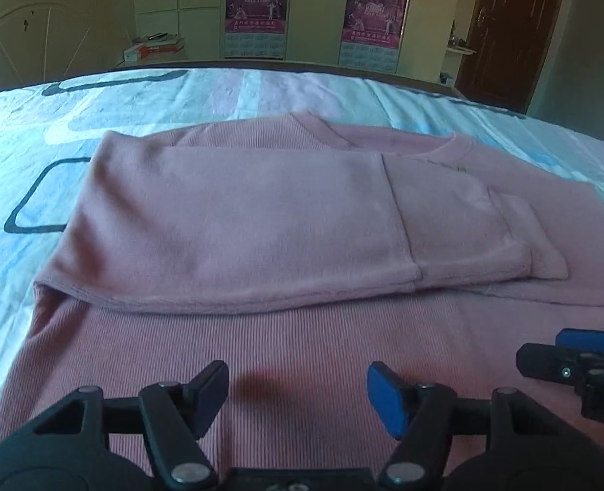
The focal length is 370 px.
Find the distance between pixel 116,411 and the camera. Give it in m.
0.085
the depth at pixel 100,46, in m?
1.512
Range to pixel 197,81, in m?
0.459
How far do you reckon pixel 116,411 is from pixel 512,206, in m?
0.326
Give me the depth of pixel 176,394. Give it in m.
0.100
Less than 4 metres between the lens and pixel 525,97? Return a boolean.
True
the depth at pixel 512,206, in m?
0.288
